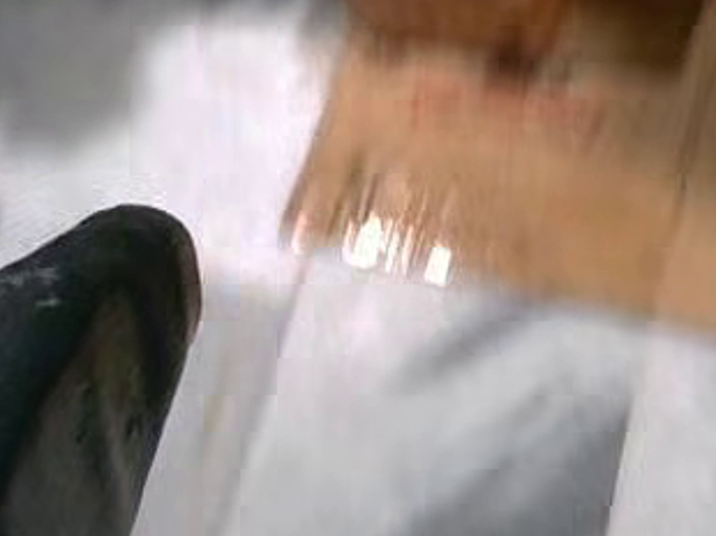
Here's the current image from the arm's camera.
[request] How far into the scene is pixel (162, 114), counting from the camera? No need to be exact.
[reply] 0.98 m
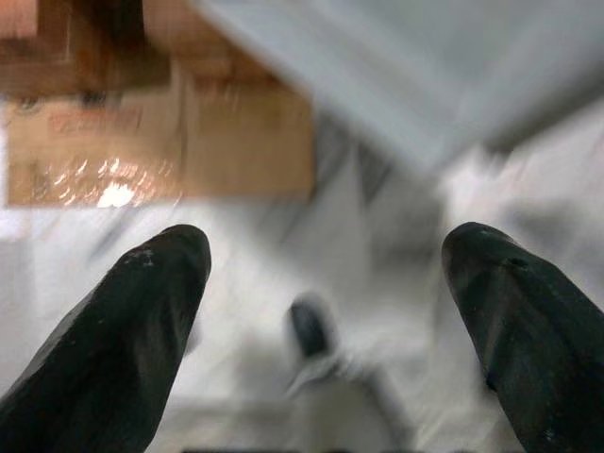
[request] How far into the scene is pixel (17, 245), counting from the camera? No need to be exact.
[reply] 0.71 m
